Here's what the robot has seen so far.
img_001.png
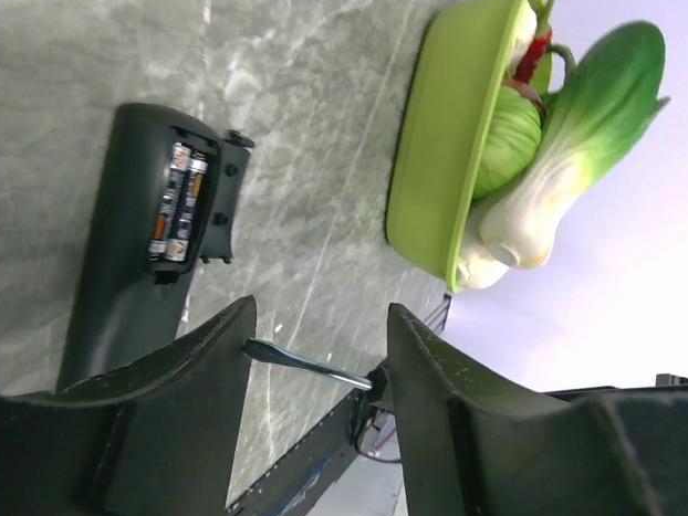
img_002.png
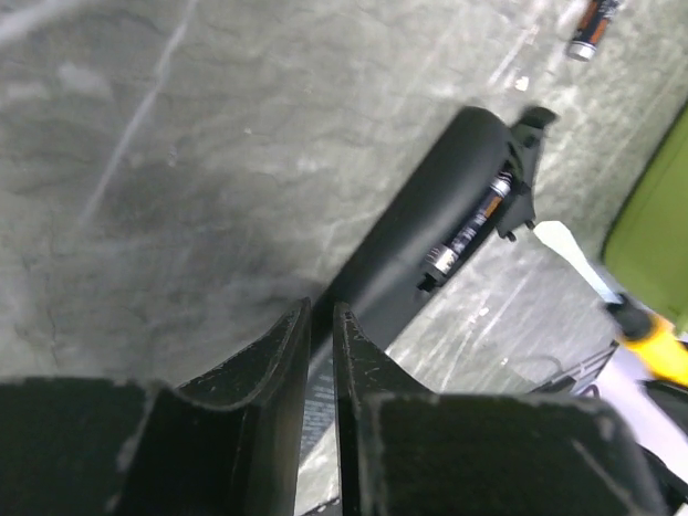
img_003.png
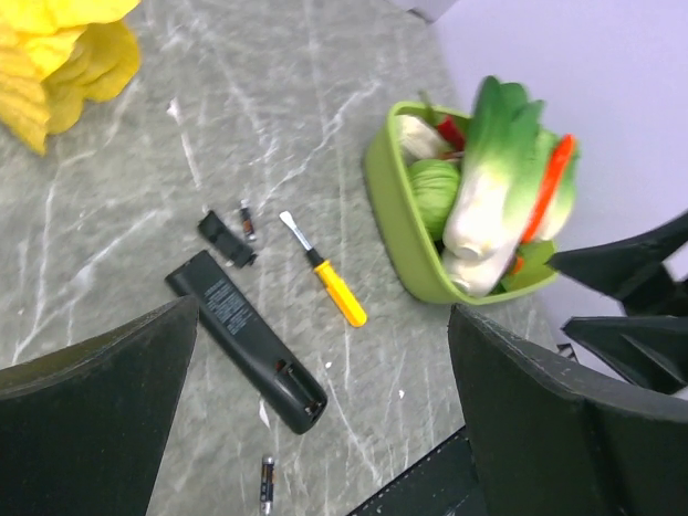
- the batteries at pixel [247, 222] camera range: 428 mm
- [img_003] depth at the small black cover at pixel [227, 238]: 407 mm
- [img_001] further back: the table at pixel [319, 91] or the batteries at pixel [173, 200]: the table
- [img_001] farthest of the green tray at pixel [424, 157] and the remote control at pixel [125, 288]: the green tray
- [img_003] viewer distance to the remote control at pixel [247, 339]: 373 mm
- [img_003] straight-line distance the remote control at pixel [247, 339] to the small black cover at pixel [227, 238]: 99 mm
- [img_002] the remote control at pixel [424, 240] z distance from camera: 158 mm
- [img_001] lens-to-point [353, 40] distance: 281 mm
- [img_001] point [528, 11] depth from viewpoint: 348 mm
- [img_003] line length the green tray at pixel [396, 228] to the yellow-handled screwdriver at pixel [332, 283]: 117 mm
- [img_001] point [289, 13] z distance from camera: 221 mm
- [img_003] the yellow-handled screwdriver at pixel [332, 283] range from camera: 462 mm
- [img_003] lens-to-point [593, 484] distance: 65 mm
